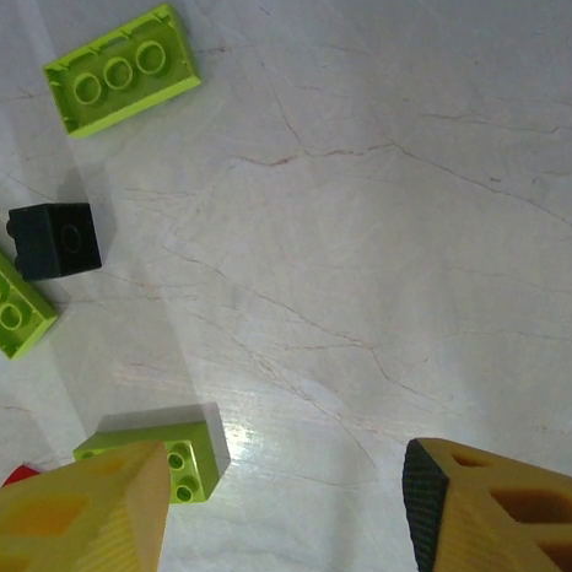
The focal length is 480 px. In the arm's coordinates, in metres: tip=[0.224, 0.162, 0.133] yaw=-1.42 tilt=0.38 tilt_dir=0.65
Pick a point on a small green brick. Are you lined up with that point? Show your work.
Small green brick: pixel (188, 441)
Where the gripper would land: (337, 329)
Error right in the picture ≈ -0.066 m
Error up in the picture ≈ -0.051 m
Picture right, in the arm's axes = (cos(yaw), sin(yaw)) = (cos(-1.42), sin(-1.42)) = (0.150, -0.989)
Picture up, in the arm's axes = (-sin(yaw), cos(yaw)) = (0.989, 0.150)
Move = error right * picture right + error up * picture up = -0.066 * (0.150, -0.989) + (-0.051) * (0.989, 0.150) = (-0.060, 0.058) m
Target = tip + move = (0.224, 0.162) + (-0.060, 0.058) = (0.164, 0.220) m
Length of the move = sqrt((-0.060)^2 + 0.058^2) = 0.083 m
Lined up (within 0.02 m)? 0.083 >= 0.02, so no
